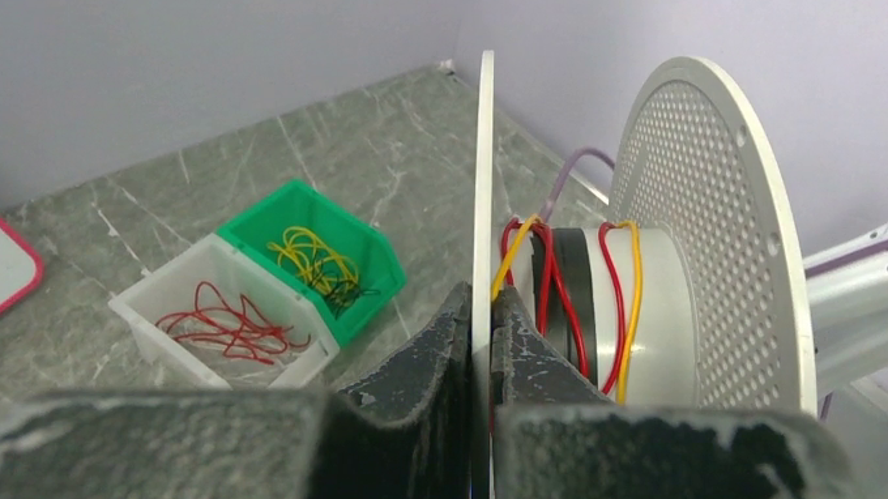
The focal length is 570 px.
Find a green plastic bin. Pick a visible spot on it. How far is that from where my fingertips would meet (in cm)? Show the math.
Where the fingertips would meet: at (489, 293), depth ≈ 14.9 cm
Green plastic bin: at (297, 207), depth ≈ 69.1 cm
Forward = object depth − fingertip depth = 69.1 − 14.9 = 54.2 cm
Right of the fingertips ≈ -25.9 cm
Down from the fingertips ≈ -4.2 cm
Total distance = √(forward² + right² + down²) = √(54.2² + (-25.9)² + (-4.2)²) = 60.2 cm
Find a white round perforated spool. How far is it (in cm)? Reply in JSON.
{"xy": [696, 187], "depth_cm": 16.4}
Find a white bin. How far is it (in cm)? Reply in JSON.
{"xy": [212, 261], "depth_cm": 60.7}
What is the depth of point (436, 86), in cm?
102.5
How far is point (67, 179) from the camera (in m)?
0.676
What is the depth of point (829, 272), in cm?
45.6
